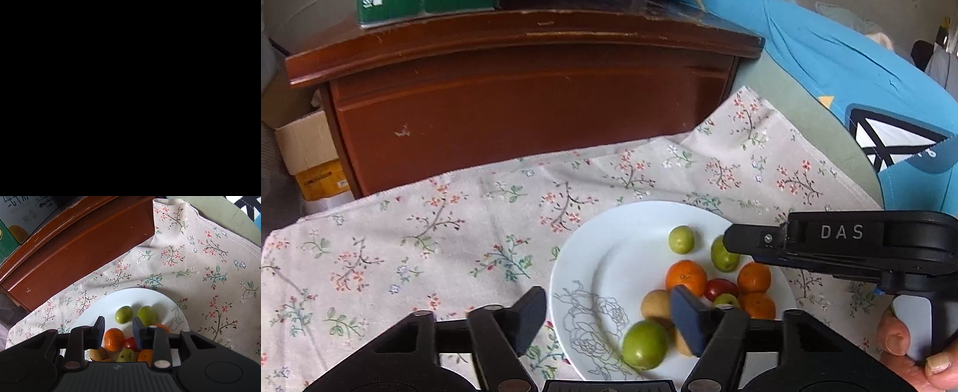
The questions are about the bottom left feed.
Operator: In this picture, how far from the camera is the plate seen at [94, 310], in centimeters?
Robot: That's 27.6 centimeters.
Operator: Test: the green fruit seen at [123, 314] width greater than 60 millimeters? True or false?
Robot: false
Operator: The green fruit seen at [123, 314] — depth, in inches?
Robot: 9.2 inches from the camera.
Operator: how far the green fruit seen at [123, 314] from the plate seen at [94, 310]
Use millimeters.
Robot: Best guess: 66 millimeters.
